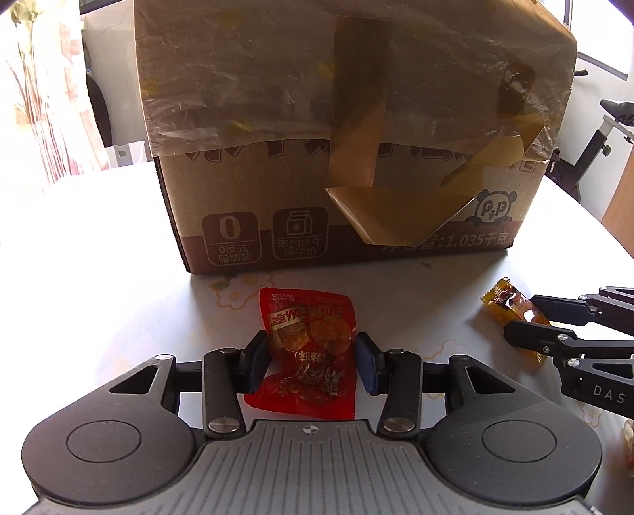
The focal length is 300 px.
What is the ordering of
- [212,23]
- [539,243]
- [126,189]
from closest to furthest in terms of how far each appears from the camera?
[212,23]
[539,243]
[126,189]

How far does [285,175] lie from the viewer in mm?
162

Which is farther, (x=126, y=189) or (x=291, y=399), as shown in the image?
(x=126, y=189)

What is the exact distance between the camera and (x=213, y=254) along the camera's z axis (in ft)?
0.63

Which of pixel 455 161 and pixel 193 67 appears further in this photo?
pixel 455 161

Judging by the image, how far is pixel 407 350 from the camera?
0.17 m

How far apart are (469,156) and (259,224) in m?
0.14

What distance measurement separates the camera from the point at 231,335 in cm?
17.4

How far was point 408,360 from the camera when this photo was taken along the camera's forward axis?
95 millimetres

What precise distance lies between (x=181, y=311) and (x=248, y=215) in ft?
0.26

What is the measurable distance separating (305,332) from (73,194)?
0.40 m

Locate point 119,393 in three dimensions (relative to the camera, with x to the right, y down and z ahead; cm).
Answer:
(-5.8, 3.8, 7.0)

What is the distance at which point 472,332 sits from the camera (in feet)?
0.58

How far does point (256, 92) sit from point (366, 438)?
146 millimetres

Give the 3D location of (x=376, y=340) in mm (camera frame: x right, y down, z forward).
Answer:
(39, 45, 175)

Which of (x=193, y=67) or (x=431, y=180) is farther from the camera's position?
(x=431, y=180)

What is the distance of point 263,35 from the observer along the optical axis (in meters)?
0.10

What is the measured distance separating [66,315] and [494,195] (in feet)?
1.14

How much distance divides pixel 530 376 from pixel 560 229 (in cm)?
25.8

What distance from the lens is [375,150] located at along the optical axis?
141 millimetres

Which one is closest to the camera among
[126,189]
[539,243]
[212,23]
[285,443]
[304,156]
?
[285,443]

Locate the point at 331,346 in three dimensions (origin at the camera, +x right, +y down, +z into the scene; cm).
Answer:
(0.9, 3.8, 13.8)

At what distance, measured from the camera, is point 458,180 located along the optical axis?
0.15 meters
